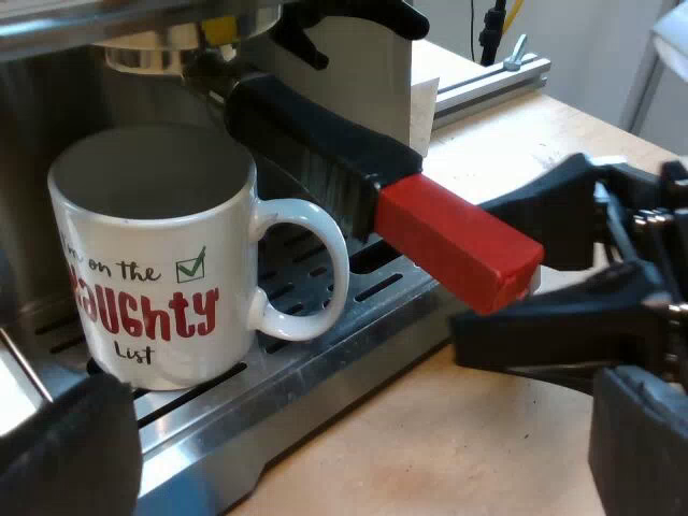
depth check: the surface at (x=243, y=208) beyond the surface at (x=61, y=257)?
no
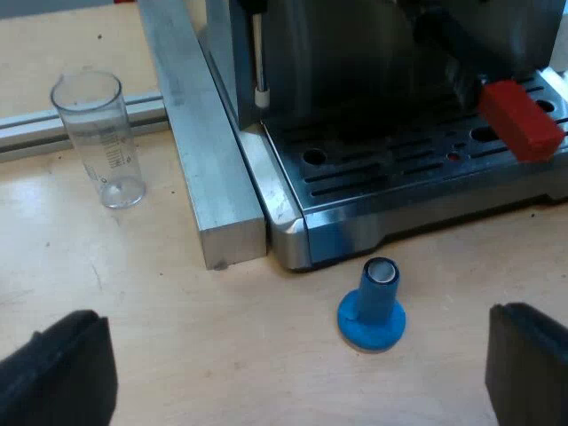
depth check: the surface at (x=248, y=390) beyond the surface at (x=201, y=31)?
no
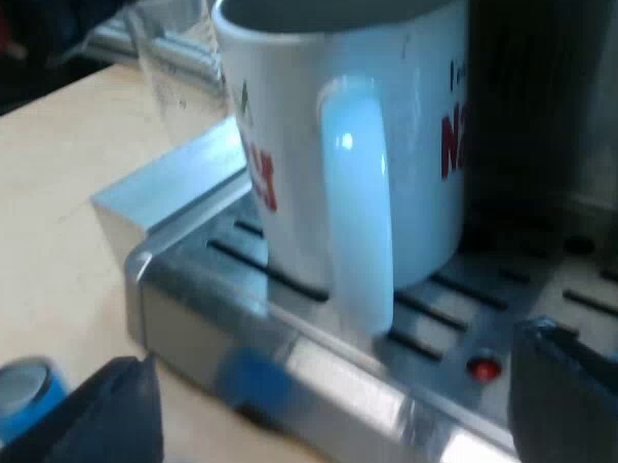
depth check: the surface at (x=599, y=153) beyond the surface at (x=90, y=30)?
yes
